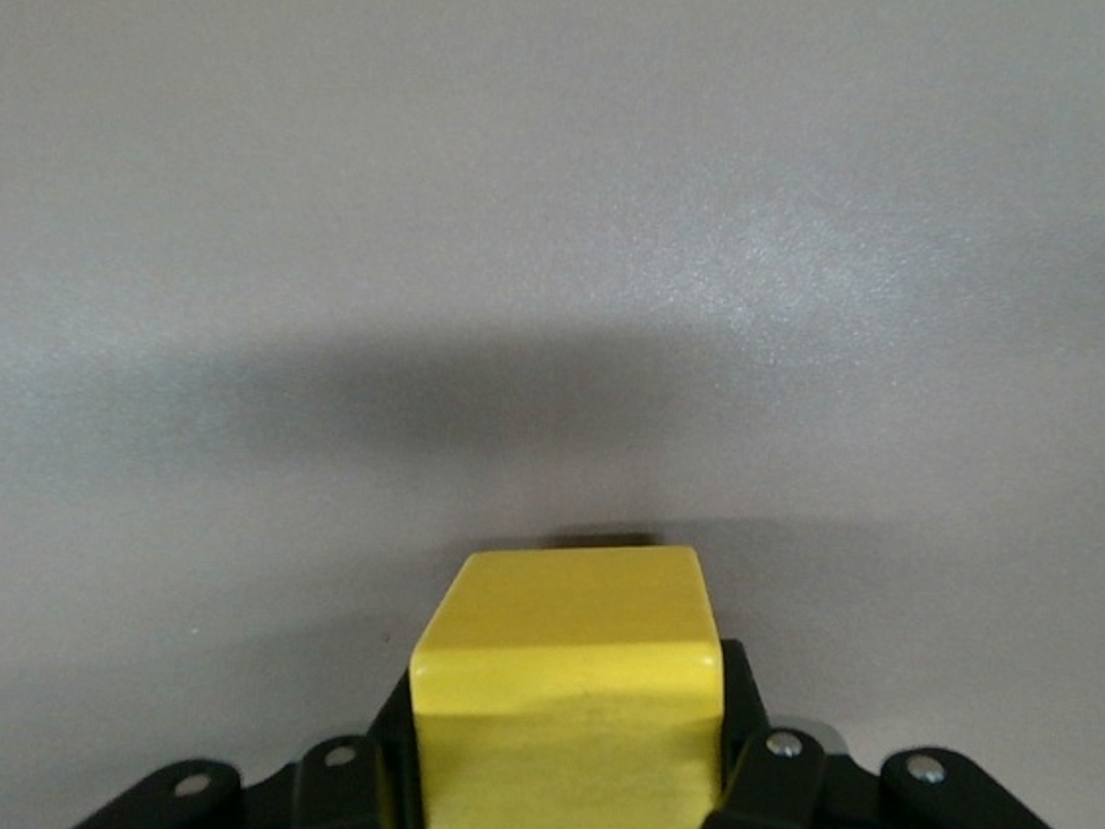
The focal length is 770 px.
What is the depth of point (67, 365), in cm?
18.2
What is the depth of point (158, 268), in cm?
18.0
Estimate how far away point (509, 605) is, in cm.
13.8
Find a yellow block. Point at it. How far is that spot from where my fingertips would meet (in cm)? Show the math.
Where the fingertips would meet: at (581, 678), depth: about 16.4 cm
Yellow block: at (568, 664), depth: about 12.1 cm
Forward = object depth - fingertip depth = 12.1 - 16.4 = -4.3 cm
Right of the fingertips: about 0.1 cm
Down from the fingertips: about -1.8 cm
Distance = sqrt(forward^2 + right^2 + down^2) = sqrt((-4.3)^2 + 0.1^2 + (-1.8)^2) = 4.7 cm
